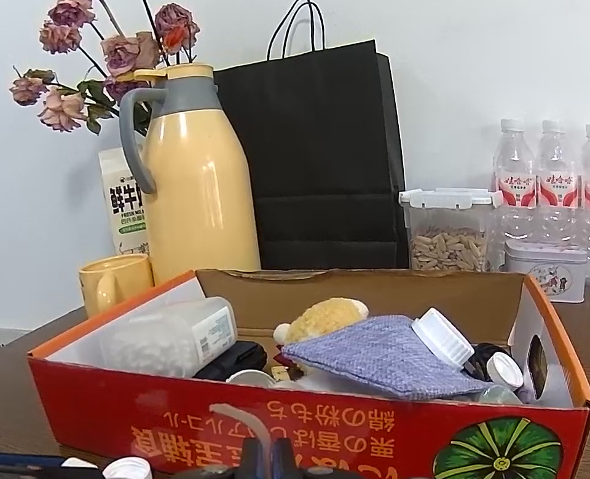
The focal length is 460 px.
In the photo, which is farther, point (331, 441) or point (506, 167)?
point (506, 167)

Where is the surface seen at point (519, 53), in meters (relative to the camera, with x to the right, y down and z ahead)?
(0.323, -0.287, 0.572)

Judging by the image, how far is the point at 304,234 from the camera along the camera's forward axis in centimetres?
62.6

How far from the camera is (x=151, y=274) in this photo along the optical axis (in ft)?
1.854

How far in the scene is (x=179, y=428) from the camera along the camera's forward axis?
221 millimetres

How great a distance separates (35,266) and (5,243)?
0.140 m

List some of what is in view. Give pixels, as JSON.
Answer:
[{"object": "thin pale strip", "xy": [263, 431]}]

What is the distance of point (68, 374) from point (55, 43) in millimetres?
599

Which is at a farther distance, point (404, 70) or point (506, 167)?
point (404, 70)

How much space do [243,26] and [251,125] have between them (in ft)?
0.699

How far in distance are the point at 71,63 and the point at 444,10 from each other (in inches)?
28.95

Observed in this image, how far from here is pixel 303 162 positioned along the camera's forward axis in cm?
61.5

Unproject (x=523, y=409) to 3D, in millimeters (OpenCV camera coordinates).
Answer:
(93, 63, 157)

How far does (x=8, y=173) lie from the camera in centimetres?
98.6

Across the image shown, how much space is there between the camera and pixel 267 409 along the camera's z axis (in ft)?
0.648

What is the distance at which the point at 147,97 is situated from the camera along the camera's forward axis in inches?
19.77

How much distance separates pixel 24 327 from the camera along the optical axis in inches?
42.13

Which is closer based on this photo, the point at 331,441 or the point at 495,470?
the point at 495,470
